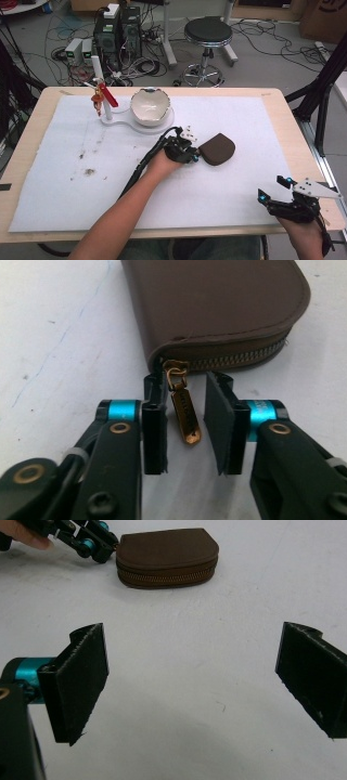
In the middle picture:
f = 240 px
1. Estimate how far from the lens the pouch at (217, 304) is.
roughly 107 millimeters
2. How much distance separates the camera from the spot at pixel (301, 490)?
roughly 50 millimeters
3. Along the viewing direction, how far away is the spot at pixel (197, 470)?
roughly 101 millimeters
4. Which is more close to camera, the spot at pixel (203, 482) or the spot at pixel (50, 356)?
the spot at pixel (203, 482)
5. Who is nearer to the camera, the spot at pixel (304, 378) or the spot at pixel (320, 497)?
the spot at pixel (320, 497)
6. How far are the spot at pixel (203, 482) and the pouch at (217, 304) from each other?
roughly 79 millimeters
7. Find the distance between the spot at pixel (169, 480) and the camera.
roughly 99 millimeters
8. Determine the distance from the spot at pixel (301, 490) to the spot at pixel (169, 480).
roughly 59 millimeters
